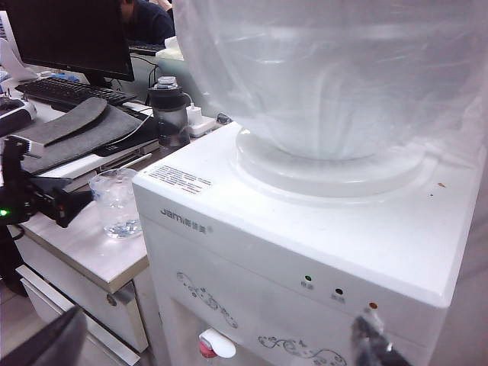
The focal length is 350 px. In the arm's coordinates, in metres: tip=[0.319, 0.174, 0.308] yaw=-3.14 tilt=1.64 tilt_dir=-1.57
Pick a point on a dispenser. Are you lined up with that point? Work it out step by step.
Dispenser: pixel (320, 252)
Going straight down, the gripper lands: below the picture
Gap right in the picture ≈ 0.053 m
Gap up in the picture ≈ 0.134 m
Picture right, in the arm's axes = (cos(yaw), sin(yaw)) = (cos(-3.14), sin(-3.14)) = (-1.000, -0.002)
Picture up, in the arm's axes = (-sin(yaw), cos(yaw)) = (0.002, -1.000)
Move = gap right × picture right + gap up × picture up = 0.053 × (-1.000, -0.002) + 0.134 × (0.002, -1.000) = (-0.053, -0.134) m
New position = tip + move = (0.319, 0.174) + (-0.053, -0.134) = (0.266, 0.040) m
Distance to move = √((-0.053)² + (-0.134)²) = 0.144 m
Lined up (within 0.02 m)? 0.144 ≥ 0.02, so no
